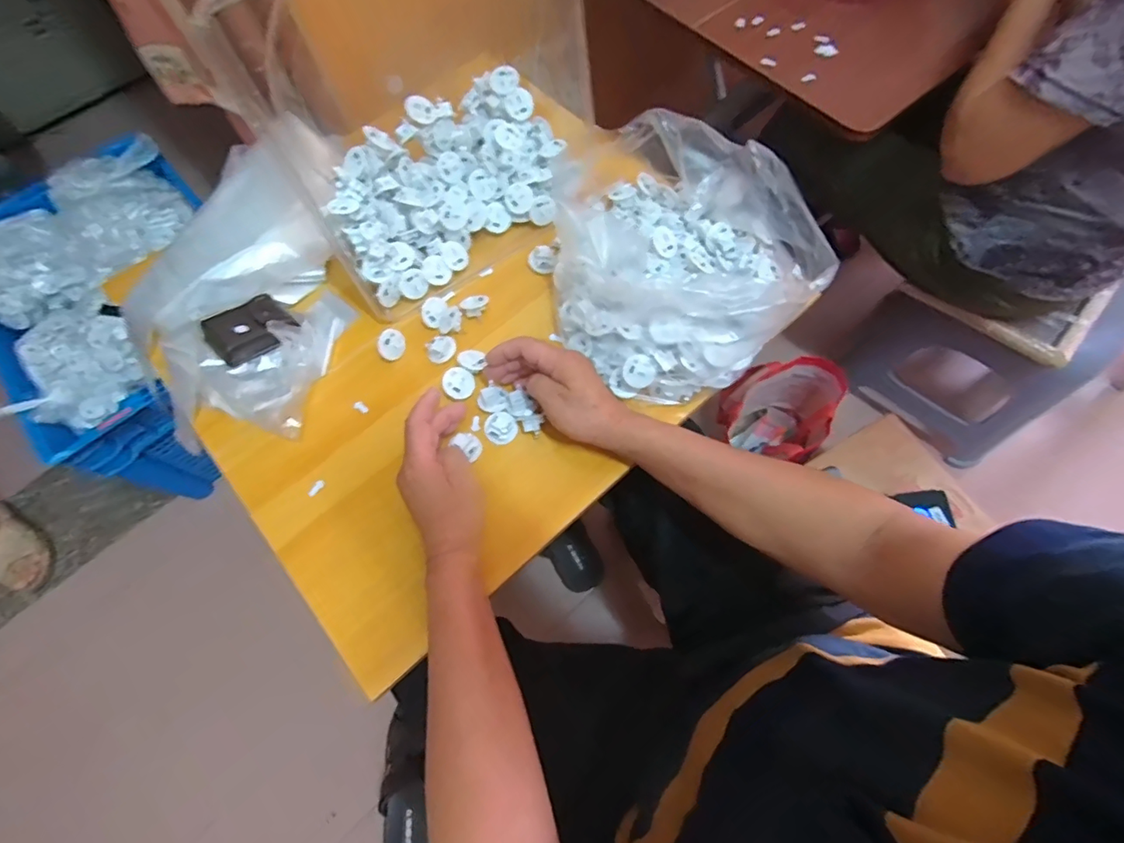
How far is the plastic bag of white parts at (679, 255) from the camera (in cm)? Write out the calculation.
Edge pixels: (664, 108), (664, 403)
Real span ≈ 30.0 cm
Apparent span = 403 - 108 = 295 px
Focal length ≈ 520 px
Distance = focal length · real span / apparent span = 520 · 30.0 / 295 = 52.9 cm
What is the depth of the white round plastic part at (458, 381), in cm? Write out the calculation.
Edge pixels: (441, 383), (476, 383)
Real span ≈ 3.6 cm
Apparent span = 476 - 441 = 35 px
Distance = focal length · real span / apparent span = 520 · 3.6 / 35 = 53.5 cm
